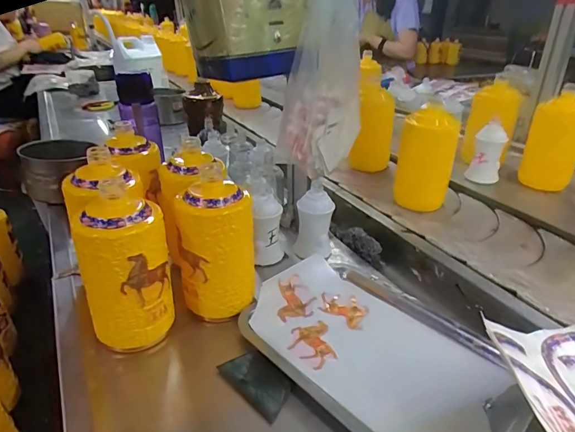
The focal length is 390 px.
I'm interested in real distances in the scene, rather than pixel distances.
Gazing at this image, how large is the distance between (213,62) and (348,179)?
37.3cm

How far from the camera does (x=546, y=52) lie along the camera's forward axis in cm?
88.7

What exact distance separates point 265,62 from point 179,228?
0.742 ft

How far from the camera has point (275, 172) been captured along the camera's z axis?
663 mm

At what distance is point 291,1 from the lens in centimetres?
46.9

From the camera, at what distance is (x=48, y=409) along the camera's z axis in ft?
1.90

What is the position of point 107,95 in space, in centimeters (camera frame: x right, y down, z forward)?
(-69.3, -46.2, 152.6)

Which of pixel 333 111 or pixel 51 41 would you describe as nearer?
pixel 333 111

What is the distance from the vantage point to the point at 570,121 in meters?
0.70

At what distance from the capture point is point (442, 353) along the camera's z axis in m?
0.45

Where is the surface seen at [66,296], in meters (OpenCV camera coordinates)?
(-0.311, 0.113, 0.557)

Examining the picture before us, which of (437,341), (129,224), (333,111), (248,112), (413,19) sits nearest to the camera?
(129,224)

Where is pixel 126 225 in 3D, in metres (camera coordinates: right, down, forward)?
(-0.157, 0.010, 0.387)

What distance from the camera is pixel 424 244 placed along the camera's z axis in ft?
1.91

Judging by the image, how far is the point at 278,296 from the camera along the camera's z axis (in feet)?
1.67

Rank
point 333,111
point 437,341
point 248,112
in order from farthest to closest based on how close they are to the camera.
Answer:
point 248,112 > point 333,111 > point 437,341

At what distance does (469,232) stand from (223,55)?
1.471ft

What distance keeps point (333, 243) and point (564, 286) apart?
1.057 feet

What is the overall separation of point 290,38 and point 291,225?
11.59 inches

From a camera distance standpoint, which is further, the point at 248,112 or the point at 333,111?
the point at 248,112

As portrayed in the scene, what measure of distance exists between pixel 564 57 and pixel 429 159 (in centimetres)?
52.6

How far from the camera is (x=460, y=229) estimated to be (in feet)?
2.06

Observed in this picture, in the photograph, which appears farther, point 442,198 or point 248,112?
point 248,112
